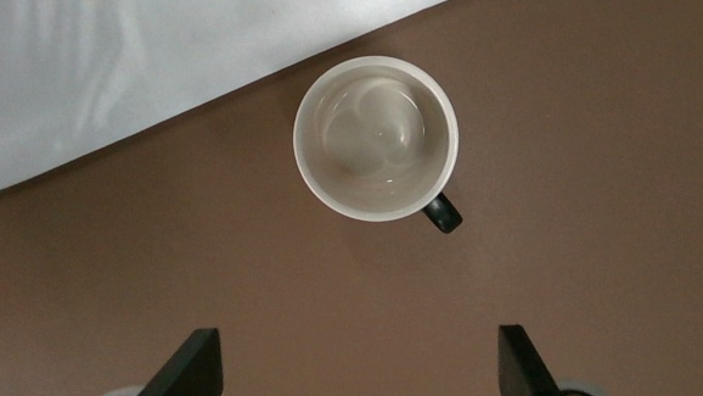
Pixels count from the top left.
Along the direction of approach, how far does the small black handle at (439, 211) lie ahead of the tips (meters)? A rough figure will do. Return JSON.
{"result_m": 0.13}

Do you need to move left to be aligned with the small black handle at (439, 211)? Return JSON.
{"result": false}

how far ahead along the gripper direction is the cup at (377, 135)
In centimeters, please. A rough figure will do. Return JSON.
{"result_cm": 20}

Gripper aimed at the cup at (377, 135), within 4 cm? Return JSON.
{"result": false}

